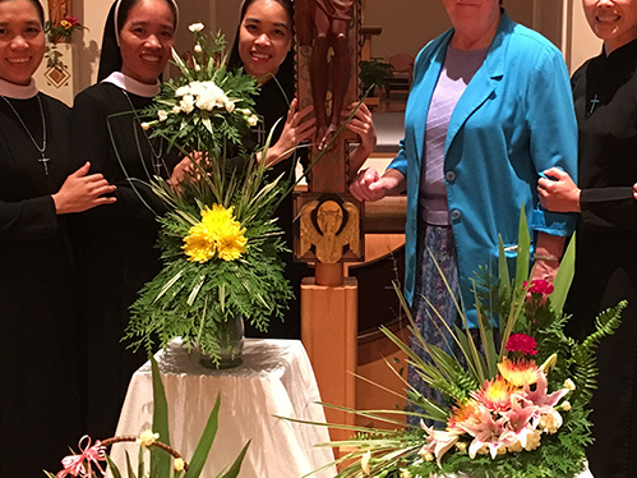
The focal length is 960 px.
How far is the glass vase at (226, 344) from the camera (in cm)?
256.4
